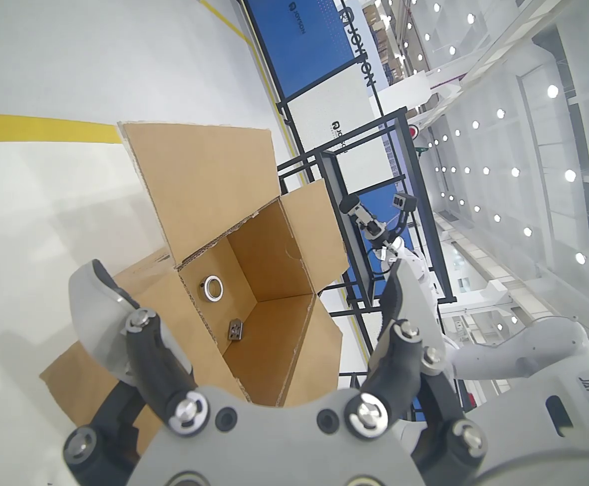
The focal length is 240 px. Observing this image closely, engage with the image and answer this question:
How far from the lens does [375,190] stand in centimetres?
294.9

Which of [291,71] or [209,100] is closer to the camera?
[209,100]

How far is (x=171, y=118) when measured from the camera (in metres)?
1.386

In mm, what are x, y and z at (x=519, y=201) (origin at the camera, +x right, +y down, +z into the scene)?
(4118, -762, 4425)

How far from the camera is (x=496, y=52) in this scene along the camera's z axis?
3.441 m

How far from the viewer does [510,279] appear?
457.5 centimetres

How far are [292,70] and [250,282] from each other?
3.293 meters

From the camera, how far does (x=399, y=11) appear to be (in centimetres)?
413.8

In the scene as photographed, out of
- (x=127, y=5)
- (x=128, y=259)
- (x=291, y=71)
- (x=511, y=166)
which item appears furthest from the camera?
(x=511, y=166)

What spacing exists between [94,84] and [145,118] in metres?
0.255

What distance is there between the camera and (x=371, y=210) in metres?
3.046

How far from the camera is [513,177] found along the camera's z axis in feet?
14.415

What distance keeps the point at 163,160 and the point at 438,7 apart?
6095 millimetres

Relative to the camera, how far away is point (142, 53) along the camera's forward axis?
50.98 inches

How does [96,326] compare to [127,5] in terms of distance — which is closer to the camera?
[96,326]

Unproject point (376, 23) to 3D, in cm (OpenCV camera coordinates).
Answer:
(126.8, -338.6, 367.4)

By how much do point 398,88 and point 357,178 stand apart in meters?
2.242

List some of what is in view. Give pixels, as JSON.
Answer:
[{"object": "ring", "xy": [212, 286]}]
